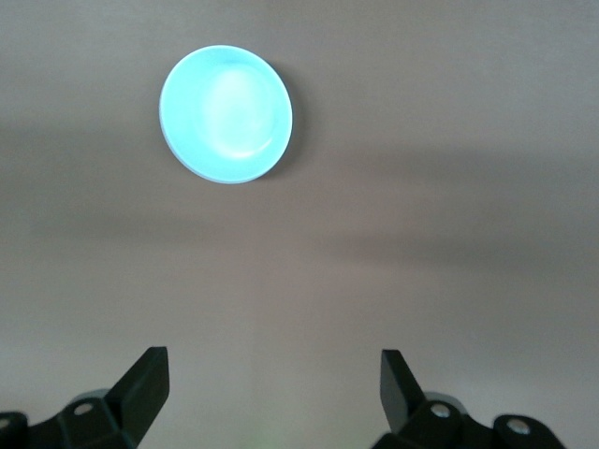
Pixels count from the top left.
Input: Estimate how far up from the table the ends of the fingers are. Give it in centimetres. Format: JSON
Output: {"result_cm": 25.2}
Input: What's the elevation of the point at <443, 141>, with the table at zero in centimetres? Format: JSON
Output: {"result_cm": 0.0}
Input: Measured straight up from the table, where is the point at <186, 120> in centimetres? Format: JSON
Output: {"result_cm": 2.0}
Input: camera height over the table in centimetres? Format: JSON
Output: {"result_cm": 38.1}
